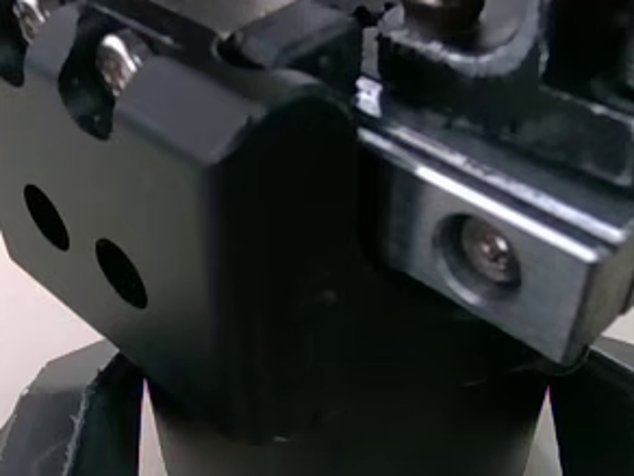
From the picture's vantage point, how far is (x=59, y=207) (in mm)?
67

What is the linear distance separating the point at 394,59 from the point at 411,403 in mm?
29

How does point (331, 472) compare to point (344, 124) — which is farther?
point (331, 472)

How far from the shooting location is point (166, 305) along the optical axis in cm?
6.3

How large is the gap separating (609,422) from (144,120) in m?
0.05

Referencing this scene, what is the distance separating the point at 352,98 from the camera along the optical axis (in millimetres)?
62

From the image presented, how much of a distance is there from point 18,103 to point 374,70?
0.090 feet

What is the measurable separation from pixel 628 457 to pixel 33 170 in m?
0.06

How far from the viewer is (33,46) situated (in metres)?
0.06

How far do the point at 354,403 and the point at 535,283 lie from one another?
0.02 metres

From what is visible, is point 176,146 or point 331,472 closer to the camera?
point 176,146

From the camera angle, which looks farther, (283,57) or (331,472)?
(331,472)

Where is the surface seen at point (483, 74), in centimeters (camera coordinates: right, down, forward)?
(1.1, -1.1, 5.9)

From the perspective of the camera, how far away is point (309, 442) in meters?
0.07

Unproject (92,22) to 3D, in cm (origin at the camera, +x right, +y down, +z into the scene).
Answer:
(-1.6, -1.5, 6.1)

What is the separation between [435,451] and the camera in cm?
7.8

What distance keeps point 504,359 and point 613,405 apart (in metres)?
0.01

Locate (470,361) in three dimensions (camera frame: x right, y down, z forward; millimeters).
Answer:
(13, 10, 71)

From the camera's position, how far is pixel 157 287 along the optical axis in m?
0.06

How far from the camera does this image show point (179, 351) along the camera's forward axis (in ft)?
0.21

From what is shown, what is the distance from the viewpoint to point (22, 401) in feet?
0.24
